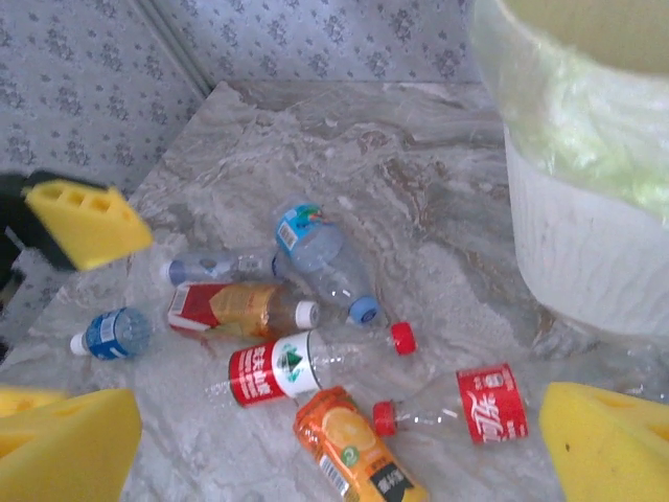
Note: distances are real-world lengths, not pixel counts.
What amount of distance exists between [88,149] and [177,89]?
23.2 cm

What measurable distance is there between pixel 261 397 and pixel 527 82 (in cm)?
35.8

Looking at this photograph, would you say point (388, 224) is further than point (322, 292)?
Yes

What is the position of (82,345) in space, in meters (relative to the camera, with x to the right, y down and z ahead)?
(-0.338, 0.126, 0.539)

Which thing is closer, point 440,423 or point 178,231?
point 440,423

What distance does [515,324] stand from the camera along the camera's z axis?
413 millimetres

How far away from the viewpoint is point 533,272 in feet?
1.24

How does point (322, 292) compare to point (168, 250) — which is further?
point (168, 250)

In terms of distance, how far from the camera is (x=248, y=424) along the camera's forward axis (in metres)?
0.45

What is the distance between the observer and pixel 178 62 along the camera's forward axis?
845 mm

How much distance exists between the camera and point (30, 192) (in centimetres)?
20.9

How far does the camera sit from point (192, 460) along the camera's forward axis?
449 mm

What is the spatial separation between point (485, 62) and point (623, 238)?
12.9cm

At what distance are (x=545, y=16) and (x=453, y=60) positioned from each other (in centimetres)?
30.7

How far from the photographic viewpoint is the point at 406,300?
46.7cm

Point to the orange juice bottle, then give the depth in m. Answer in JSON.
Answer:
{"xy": [354, 453], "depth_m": 0.343}

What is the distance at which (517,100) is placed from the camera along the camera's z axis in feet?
0.69

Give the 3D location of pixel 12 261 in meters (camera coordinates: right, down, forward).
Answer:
(-0.182, 0.006, 0.227)
